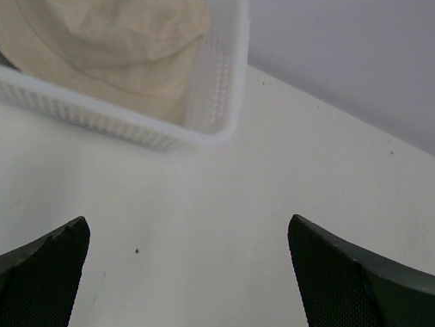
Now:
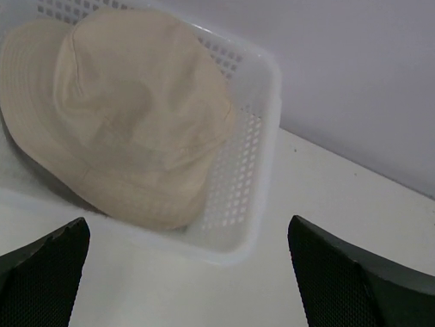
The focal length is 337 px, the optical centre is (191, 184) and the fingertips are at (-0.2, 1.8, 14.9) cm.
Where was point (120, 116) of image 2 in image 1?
[106, 2]
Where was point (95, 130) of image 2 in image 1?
[82, 16]
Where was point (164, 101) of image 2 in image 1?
out of view
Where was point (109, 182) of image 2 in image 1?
[93, 88]
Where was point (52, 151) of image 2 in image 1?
[35, 54]
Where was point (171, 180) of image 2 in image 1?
[154, 77]
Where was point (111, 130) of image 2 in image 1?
[98, 12]
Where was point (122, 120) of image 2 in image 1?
[108, 6]
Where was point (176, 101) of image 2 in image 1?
out of view
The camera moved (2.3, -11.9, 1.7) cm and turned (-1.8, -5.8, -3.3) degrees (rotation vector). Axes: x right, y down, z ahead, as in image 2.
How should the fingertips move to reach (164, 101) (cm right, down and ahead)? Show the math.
Same point in image 1: out of view, so can't triangulate
Depth ≈ 28.1 cm
Right of the camera = (x − centre x) × depth ÷ focal length = (164 − 191) × 28.1 ÷ 337 = -2.3 cm
Down from the camera = (y − centre y) × depth ÷ focal length = (101 − 184) × 28.1 ÷ 337 = -6.9 cm
From the fingertips = (right, down, depth) − fingertips = (-2.3, -6.9, 28.1) − (-0.2, 1.8, 14.9) = (-2.1, -8.7, 13.2) cm
Is that point where the fingertips would close? no
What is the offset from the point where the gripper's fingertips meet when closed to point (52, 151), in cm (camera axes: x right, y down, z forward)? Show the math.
Same point in image 1: (35, 54)
Lens distortion: small
Without the rotation = (35, 54) rotated by (1.8, 5.8, 3.3) degrees = (81, 39)
Disparity in y = 39 − 151 = -112 px
Pixels from centre = 39 − 184 = -145 px
Depth = (focal length × move down − pixels from centre × move ahead) ÷ disparity = (337 × (-11.9) − (-145) × 1.7) ÷ (-112) = (-4010.3 − (-246.5)) ÷ (-112) = -3763.8 ÷ (-112) = 33.6 cm
Right of the camera = (x − centre x) × depth ÷ focal length = (52 − 191) × 33.6 ÷ 337 = -13.9 cm
Down from the camera = (y − centre y) × depth ÷ focal length = (151 − 184) × 33.6 ÷ 337 = -3.3 cm
From the fingertips = (right, down, depth) − fingertips = (-13.9, -3.3, 33.6) − (-0.2, 1.8, 14.9) = (-13.7, -5.1, 18.7) cm
Is that point where the fingertips would close? no
